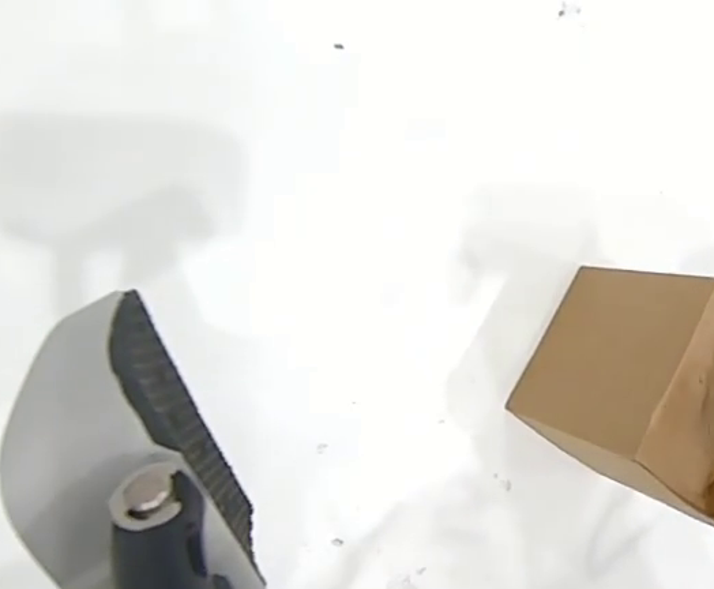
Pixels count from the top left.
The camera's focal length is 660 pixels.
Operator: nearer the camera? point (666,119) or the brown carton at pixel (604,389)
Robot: The brown carton at pixel (604,389).
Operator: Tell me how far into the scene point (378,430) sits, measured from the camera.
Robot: 26.6 cm.
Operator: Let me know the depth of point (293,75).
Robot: 23.8 cm.
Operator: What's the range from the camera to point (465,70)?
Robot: 26.7 cm.
